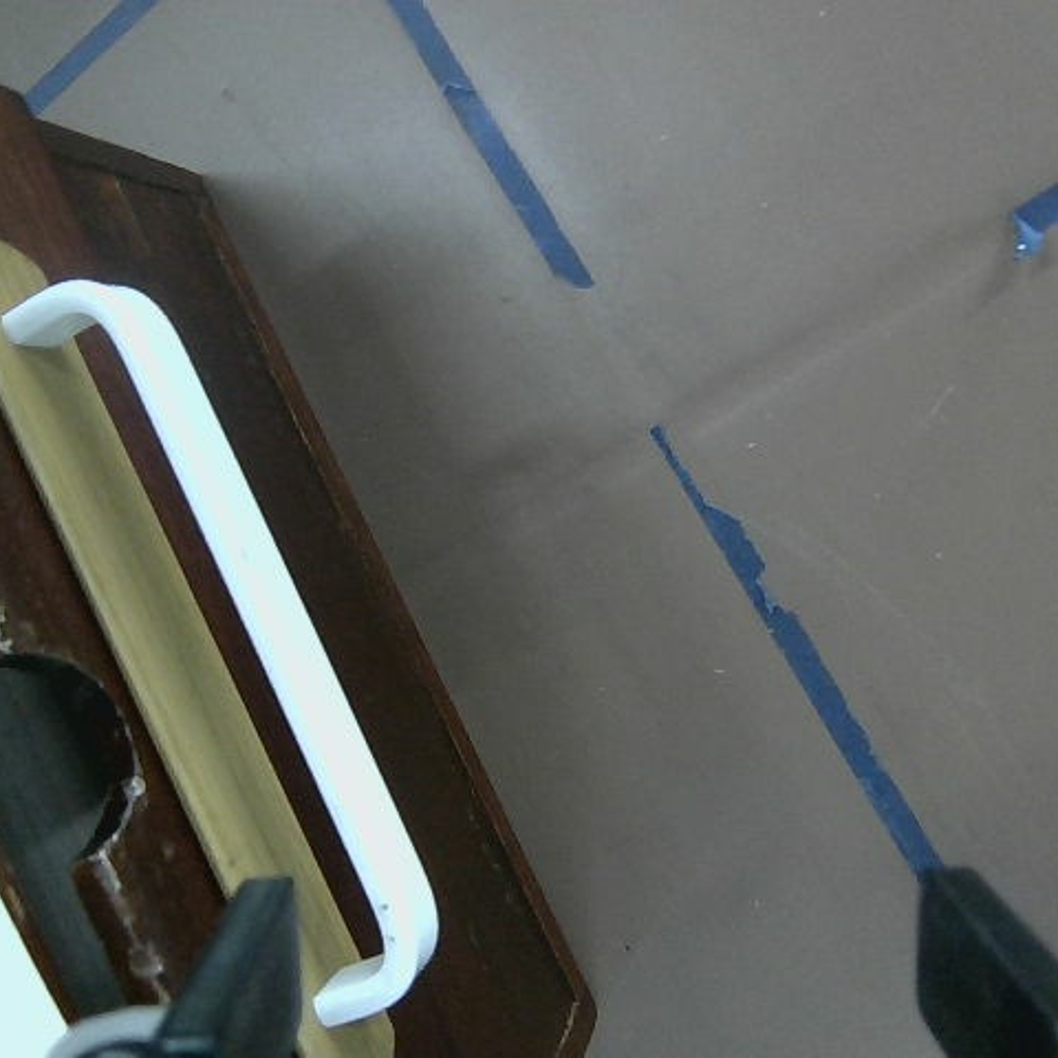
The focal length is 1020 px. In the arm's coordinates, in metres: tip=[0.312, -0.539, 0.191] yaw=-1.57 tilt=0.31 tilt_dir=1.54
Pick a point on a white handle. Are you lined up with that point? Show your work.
White handle: at (360, 805)
Spot straight below the gripper: (735, 654)
Error right in the picture ≈ -0.056 m
Error up in the picture ≈ 0.000 m
Picture right, in the arm's axes = (cos(yaw), sin(yaw)) = (cos(-1.57), sin(-1.57)) = (0.001, -1.000)
Picture up, in the arm's axes = (-sin(yaw), cos(yaw)) = (1.000, 0.001)
Move = error right × picture right + error up × picture up = -0.056 × (0.001, -1.000) + 0.000 × (1.000, 0.001) = (0.000, 0.056) m
Target = tip + move = (0.312, -0.539) + (0.000, 0.056) = (0.312, -0.483) m
Length of the move = √(0.000² + 0.056²) = 0.056 m
Lined up (within 0.02 m)? 0.056 ≥ 0.02, so no
